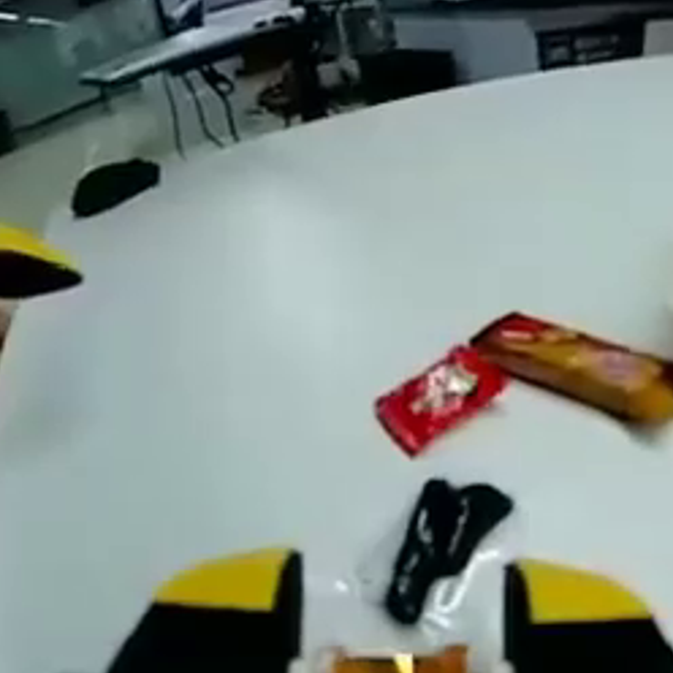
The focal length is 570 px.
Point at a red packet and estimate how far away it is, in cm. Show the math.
Pixel: (462, 381)
Edges: (388, 433), (487, 362)
Apparent span = sqrt((487 - 388)^2 + (433 - 362)^2) = 122 px
Physical span ≈ 4.5 cm
Depth = focal length * physical span / apparent span = 570 * 4.5 / 122 = 21.0 cm
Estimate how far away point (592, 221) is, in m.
0.329
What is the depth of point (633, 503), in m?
0.160
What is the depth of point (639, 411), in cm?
18.3
